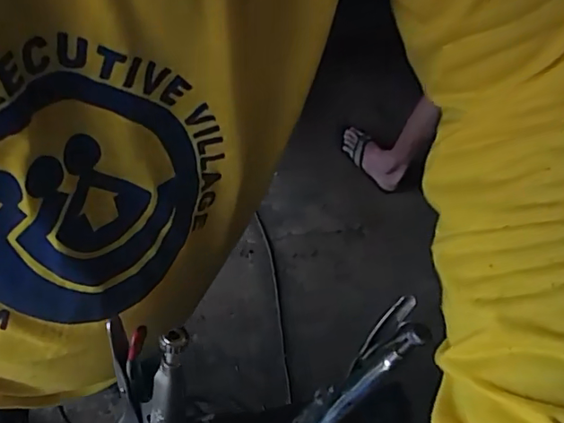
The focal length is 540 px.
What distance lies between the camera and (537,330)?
0.235m

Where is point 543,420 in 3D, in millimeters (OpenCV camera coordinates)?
(94, 78, 214)

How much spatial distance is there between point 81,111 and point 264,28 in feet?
0.287

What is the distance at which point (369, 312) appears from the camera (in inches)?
62.46

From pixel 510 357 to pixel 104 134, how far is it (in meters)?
0.200

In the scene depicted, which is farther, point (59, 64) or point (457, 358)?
point (457, 358)

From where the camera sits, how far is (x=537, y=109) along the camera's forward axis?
0.264 meters

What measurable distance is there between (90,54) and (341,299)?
1482 mm

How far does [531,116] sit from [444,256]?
0.072 metres

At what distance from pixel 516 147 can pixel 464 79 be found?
0.042 meters

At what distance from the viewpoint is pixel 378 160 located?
175.7cm

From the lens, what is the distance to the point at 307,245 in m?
1.724

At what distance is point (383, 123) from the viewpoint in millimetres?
1785

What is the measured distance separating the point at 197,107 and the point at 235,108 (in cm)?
1.9

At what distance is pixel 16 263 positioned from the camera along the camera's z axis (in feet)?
0.842

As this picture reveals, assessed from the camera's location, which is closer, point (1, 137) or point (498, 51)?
point (1, 137)

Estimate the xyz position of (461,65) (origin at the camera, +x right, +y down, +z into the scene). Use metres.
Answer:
(0.079, -0.066, 0.278)

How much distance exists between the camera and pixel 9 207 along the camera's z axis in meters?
0.231

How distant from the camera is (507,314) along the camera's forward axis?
24.2 cm

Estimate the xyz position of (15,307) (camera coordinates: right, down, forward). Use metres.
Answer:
(-0.147, 0.053, 0.270)
